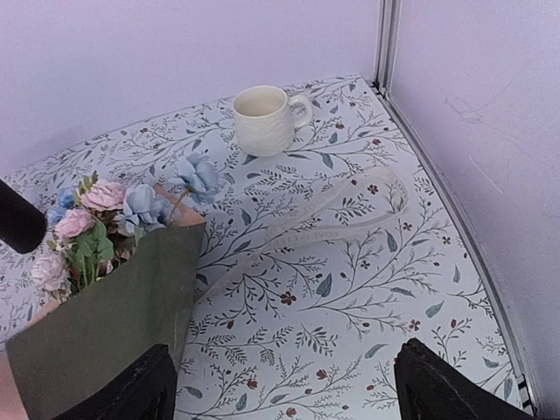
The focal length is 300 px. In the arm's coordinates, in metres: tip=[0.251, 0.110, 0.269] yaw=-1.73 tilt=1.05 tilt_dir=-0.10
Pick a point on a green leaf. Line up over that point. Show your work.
Green leaf: pixel (370, 353)
Where the gripper would land: (309, 379)
Error right in the picture ≈ 0.074 m
Error up in the picture ≈ 0.025 m
Picture right, in the arm's axes = (cos(yaw), sin(yaw)) = (cos(-1.73), sin(-1.73)) = (-0.159, -0.987)
Picture up, in the arm's axes = (-sin(yaw), cos(yaw)) = (0.987, -0.159)
Move = error right · picture right + error up · picture up = 0.074 · (-0.159, -0.987) + 0.025 · (0.987, -0.159) = (0.013, -0.077) m
Target = tip + move = (0.251, 0.110) + (0.013, -0.077) = (0.264, 0.033) m
Length of the move = √(0.013² + (-0.077)²) = 0.078 m
Lined up to begin with (within 0.02 m)? 0.078 ≥ 0.02, so no
